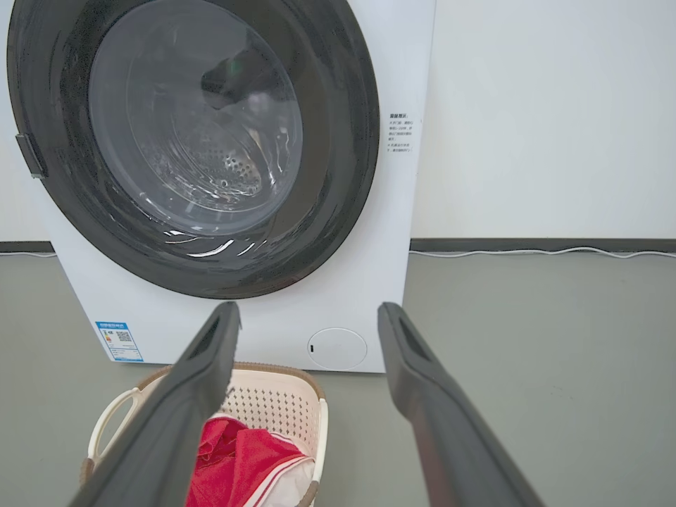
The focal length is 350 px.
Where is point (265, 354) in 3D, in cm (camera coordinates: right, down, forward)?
(-15.7, 21.9, 72.8)

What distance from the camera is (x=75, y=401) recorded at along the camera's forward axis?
2.254ft

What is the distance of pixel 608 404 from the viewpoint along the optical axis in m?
0.697

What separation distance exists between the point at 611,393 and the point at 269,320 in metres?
0.707

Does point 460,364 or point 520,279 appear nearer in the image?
point 460,364

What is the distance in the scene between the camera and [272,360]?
73.8 centimetres

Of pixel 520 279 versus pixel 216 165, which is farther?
pixel 520 279

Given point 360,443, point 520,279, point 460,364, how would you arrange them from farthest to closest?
point 520,279 → point 460,364 → point 360,443

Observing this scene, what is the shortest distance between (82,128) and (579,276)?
1.328 m

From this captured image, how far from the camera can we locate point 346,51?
1.400 feet

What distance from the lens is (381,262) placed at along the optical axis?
621 mm

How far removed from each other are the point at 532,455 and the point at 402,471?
0.750 ft

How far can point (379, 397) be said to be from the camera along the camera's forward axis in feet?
2.317

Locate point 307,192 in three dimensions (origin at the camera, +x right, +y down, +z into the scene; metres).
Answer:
(-0.047, -0.091, 0.531)

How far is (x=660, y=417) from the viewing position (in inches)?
26.11

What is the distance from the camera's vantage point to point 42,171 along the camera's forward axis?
0.500 meters

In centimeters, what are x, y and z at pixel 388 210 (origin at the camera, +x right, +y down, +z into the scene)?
(7.9, -6.7, 57.3)

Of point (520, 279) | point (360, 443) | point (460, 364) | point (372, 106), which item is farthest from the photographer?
point (520, 279)

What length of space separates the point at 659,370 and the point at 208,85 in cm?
104.5

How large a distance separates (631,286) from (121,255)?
1338mm

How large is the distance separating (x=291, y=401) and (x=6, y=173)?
1.518m

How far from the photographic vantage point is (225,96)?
0.505 metres
